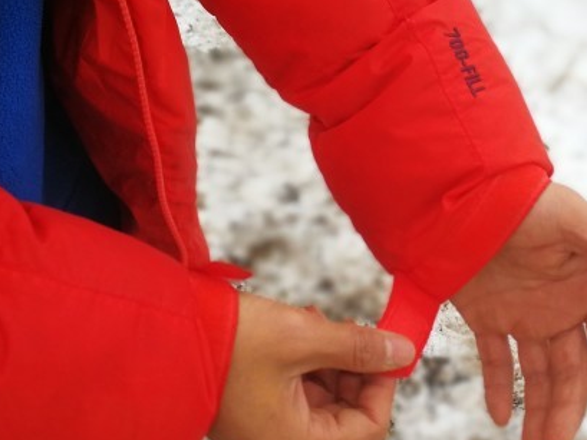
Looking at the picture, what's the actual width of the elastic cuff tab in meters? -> Close to 0.029 m.
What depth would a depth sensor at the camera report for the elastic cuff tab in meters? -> That's 0.527 m.
